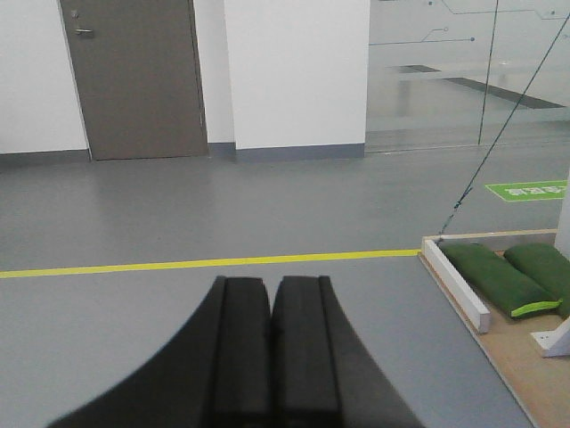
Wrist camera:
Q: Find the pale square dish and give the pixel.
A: Pale square dish not visible.
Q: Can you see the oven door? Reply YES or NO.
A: NO.
